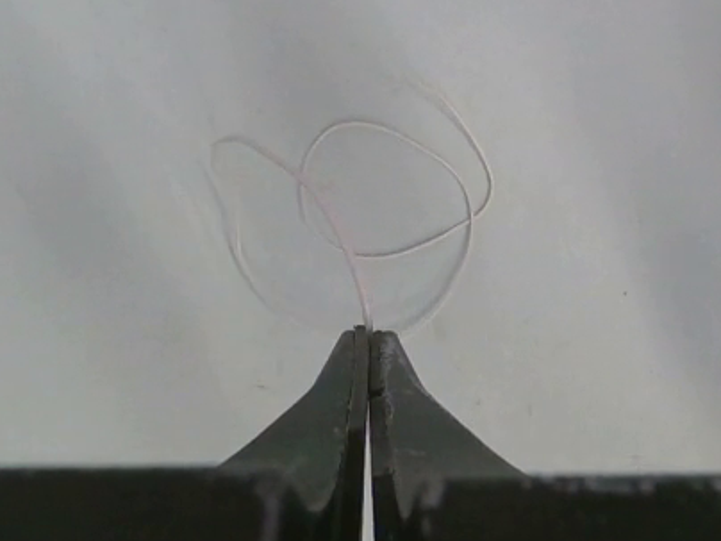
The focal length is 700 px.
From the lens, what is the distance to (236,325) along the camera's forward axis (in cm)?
36.0

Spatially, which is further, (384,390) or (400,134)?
(400,134)

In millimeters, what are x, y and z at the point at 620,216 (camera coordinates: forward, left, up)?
(359, -135, 28)

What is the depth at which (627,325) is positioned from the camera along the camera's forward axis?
1.189 feet

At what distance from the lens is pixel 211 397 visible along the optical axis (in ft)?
1.19

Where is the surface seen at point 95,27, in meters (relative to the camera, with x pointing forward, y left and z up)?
(0.351, 0.133, 0.122)

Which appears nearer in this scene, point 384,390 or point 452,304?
point 384,390

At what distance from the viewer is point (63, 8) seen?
350 mm

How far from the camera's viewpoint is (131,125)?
0.35m

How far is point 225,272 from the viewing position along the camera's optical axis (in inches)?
14.11

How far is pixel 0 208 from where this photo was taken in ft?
1.17

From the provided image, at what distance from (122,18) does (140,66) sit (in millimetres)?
26

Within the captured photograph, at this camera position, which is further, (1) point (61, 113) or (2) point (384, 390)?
(1) point (61, 113)

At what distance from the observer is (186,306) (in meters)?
0.36

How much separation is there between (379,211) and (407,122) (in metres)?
0.05

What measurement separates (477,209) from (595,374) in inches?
4.19

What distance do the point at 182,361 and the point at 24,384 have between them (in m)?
0.08

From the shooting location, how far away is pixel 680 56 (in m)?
0.35

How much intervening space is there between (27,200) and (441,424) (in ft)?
1.06

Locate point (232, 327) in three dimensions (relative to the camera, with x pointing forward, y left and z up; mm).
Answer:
(360, 65, -29)

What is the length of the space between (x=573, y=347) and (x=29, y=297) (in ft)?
0.92
